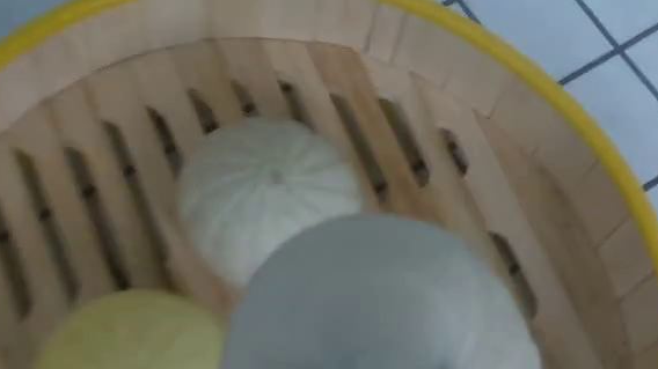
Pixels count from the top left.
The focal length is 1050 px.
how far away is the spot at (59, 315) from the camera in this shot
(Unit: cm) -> 30.5 cm
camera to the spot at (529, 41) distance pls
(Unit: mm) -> 391 mm
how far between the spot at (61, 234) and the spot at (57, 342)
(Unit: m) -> 0.055 m
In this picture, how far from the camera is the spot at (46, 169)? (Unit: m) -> 0.321 m
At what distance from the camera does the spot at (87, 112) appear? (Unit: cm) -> 32.8 cm
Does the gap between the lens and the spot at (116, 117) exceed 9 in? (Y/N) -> Y
